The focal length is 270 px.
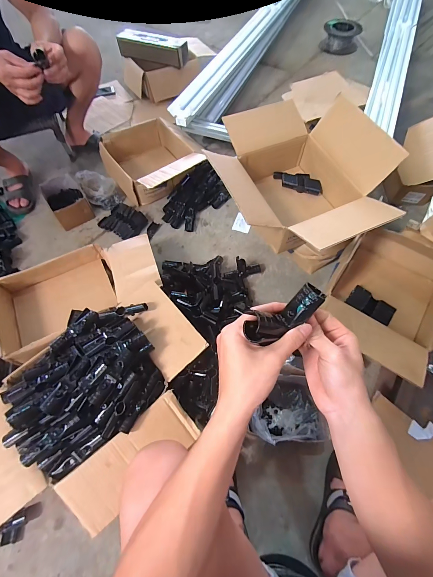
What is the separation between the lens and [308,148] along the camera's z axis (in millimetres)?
924

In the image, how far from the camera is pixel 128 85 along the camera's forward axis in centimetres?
155.9

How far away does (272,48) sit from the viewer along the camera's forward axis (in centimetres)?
172.1

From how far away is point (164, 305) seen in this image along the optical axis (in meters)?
0.751

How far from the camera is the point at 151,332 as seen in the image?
712 mm

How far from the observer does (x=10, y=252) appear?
1036mm

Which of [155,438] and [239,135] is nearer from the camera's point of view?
[155,438]

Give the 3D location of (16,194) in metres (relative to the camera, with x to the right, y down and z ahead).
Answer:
(-0.835, -0.391, 1.138)

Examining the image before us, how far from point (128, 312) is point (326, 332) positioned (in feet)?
1.699

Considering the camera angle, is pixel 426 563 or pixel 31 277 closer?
pixel 426 563

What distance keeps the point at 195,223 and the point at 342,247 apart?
553mm

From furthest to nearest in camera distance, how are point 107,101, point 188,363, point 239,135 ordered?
1. point 107,101
2. point 239,135
3. point 188,363

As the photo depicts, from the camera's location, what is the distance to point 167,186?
1.126 meters

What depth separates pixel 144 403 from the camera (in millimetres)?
636

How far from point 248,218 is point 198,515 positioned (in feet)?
1.926

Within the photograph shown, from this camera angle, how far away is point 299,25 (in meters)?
1.839

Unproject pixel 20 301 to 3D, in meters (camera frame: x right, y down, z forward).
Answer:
(-0.630, 0.040, 0.877)

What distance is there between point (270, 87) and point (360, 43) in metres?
0.732

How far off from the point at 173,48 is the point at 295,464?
1.826 m

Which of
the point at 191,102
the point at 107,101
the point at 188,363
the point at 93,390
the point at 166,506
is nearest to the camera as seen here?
the point at 166,506

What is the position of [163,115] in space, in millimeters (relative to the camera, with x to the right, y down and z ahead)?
(-282, -923, 1455)

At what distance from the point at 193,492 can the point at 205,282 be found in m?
0.656

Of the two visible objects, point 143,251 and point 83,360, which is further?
point 143,251
